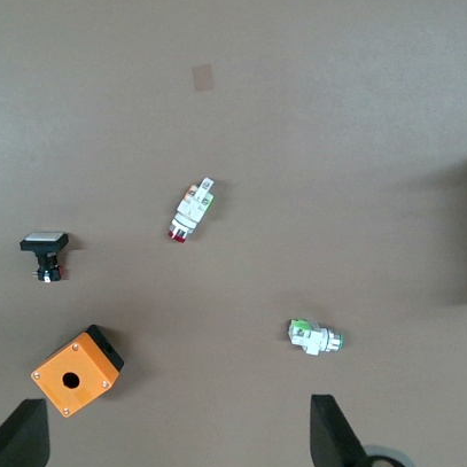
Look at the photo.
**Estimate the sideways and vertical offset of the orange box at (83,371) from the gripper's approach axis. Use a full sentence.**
Aligning the claw with the orange box at (83,371) in the end effector's frame takes 5.6 in left and 5.1 in down.

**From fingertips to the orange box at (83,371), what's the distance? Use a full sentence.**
Measured at the fingertips, my distance to the orange box at (83,371) is 16.1 in.

